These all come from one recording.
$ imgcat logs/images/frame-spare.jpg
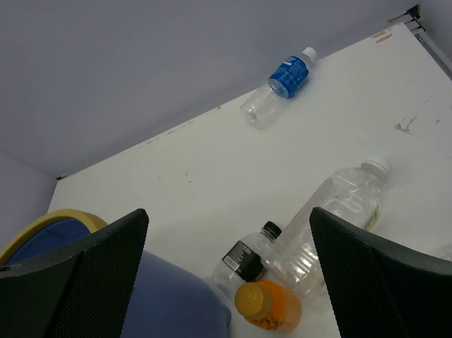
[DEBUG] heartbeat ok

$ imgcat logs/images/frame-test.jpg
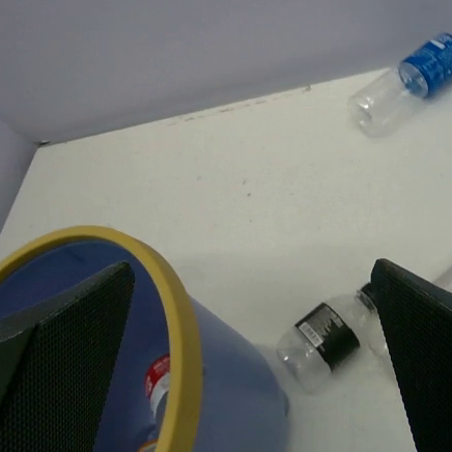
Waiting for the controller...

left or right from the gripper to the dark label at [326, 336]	Right.
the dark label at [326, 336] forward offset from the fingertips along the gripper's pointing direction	9.0 centimetres.
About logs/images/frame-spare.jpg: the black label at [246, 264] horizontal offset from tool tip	2.4 centimetres right.
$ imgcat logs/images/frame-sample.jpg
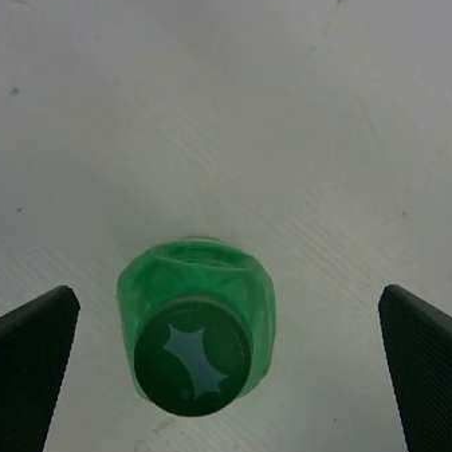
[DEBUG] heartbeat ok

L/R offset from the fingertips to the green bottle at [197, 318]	0.5 centimetres left.
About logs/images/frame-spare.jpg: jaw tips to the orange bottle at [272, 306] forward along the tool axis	0.9 centimetres.
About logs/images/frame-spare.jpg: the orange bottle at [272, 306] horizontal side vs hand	Right.
